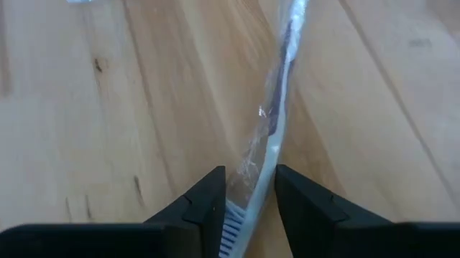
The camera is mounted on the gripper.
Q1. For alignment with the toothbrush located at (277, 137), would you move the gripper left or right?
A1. right

